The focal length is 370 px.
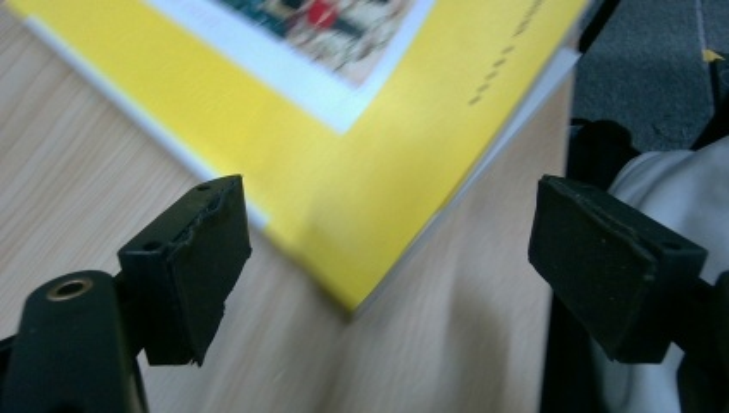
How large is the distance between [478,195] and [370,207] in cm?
4.6

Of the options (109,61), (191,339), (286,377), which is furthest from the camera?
(109,61)

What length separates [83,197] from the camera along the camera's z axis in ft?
0.459

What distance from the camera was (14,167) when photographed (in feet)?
0.480

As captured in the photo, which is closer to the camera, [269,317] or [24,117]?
[269,317]

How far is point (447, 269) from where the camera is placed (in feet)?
0.415

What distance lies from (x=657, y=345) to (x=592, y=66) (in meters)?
1.224

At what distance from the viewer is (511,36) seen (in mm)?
125

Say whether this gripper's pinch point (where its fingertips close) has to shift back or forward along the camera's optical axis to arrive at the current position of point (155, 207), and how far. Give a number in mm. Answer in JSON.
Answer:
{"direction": "forward", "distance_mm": 26}

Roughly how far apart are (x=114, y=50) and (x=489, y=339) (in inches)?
7.27

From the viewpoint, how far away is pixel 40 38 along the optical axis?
18.3cm

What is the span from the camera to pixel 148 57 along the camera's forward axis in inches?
5.98

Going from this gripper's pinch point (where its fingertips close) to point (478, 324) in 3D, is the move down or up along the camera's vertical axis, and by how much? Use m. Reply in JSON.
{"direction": "down", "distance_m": 0.035}

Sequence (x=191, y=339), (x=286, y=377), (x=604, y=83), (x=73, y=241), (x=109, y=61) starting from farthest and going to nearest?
(x=604, y=83)
(x=109, y=61)
(x=73, y=241)
(x=286, y=377)
(x=191, y=339)

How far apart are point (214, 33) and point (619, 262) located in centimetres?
15.6

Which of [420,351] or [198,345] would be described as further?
[420,351]

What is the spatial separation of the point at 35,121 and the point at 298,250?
0.440 feet

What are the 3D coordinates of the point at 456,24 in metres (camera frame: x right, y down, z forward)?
(0.032, -0.063, 0.129)

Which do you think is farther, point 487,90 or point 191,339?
point 487,90

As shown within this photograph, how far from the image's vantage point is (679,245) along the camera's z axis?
2.39 inches

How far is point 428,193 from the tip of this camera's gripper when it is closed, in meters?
0.013

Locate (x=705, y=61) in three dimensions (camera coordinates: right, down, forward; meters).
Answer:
(0.976, -0.417, 1.062)

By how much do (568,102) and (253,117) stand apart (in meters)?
0.134

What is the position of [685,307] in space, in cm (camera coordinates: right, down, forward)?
(5.4, 1.7, 6.3)

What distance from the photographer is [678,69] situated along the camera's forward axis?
104.5cm

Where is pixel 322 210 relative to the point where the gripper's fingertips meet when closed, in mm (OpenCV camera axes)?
(-24, -1, 10)

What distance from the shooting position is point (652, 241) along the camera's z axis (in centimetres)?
6.2
